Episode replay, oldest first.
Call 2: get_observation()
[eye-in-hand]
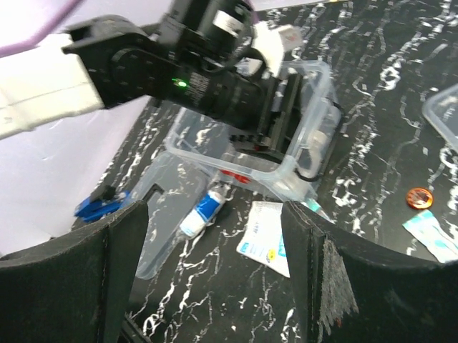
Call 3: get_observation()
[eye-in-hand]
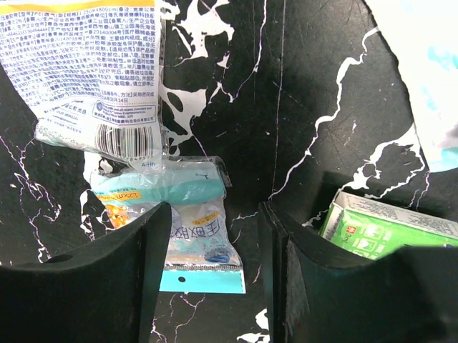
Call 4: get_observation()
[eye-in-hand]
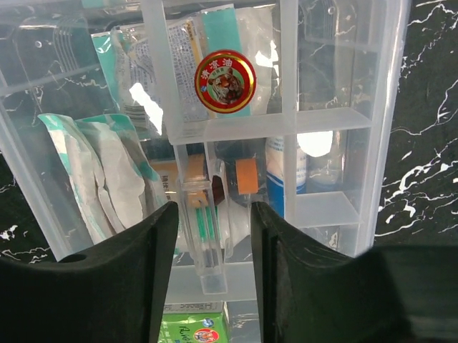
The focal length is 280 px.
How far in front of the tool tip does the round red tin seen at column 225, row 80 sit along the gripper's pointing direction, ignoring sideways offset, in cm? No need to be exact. 2 cm
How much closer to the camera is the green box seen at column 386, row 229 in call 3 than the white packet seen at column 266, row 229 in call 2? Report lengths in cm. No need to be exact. 27 cm
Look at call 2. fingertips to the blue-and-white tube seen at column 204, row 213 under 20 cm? no
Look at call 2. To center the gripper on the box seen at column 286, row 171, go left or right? right
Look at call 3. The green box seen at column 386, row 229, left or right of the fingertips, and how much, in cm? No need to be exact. right 8 cm
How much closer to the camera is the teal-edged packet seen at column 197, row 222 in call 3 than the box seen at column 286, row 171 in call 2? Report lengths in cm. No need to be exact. 15 cm
